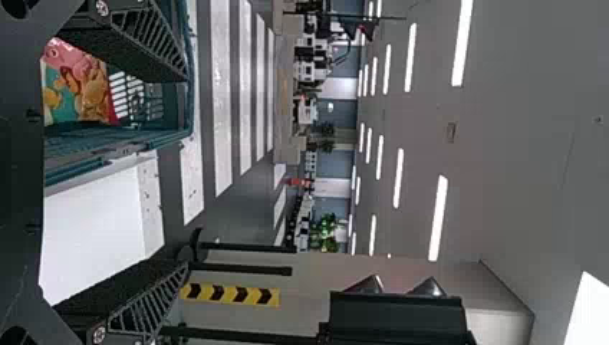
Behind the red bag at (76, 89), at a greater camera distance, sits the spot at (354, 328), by 127 centimetres.
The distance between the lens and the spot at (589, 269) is 184 centimetres.
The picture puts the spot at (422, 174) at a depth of 495 centimetres.
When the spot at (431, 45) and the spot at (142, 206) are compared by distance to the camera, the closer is the spot at (142, 206).
